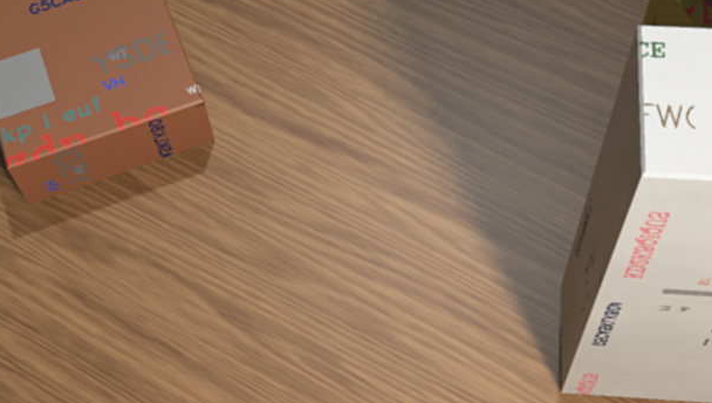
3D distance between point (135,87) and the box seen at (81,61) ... 0.023 m
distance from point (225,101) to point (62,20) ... 0.065 m
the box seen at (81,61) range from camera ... 0.436 m
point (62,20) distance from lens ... 0.444 m
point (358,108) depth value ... 0.457 m
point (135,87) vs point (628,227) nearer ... point (628,227)
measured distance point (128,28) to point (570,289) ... 0.179 m
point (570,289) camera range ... 0.395 m
